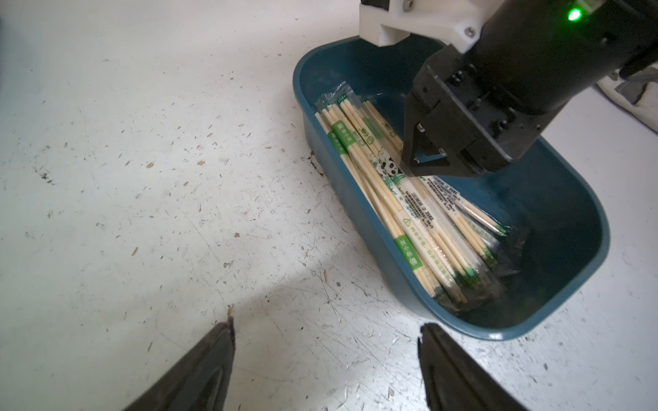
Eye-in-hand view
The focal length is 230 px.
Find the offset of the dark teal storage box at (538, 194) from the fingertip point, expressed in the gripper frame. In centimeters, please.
18 cm to the right, 0 cm up and 12 cm forward from the fingertips.
